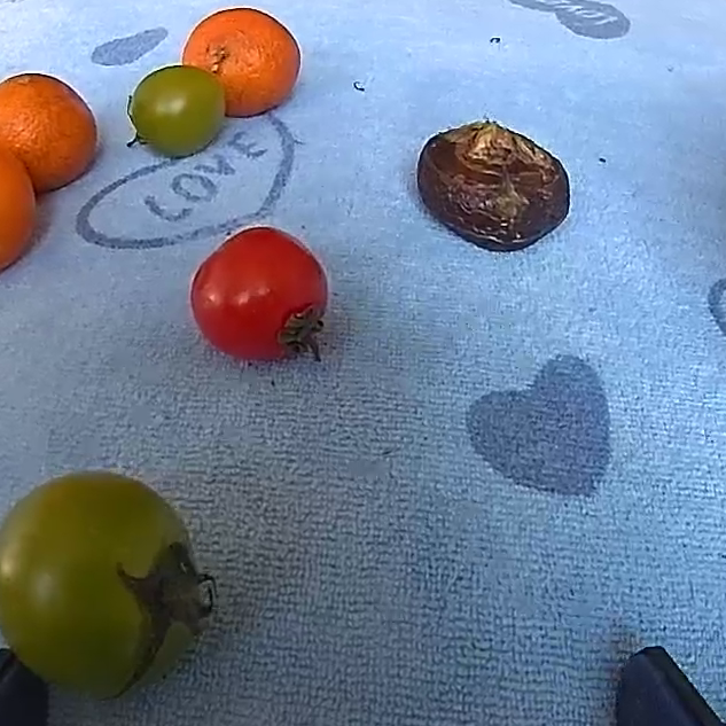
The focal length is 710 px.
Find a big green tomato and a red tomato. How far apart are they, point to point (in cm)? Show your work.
Big green tomato: pixel (98, 598), depth ~ 9.4 cm
Red tomato: pixel (257, 291), depth ~ 13.9 cm
Gap in the image plane ~ 5.6 cm
Depth gap = 13.9 - 9.4 = 4.5 cm
Total distance = sqrt(gap in the image plane**2 + depth gap**2) = sqrt(5.6**2 + 4.5**2) = 7.2 cm
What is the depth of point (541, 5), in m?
0.296
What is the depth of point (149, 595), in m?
0.097
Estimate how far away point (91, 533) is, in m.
0.096
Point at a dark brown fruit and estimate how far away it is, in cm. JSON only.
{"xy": [492, 184], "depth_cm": 16.1}
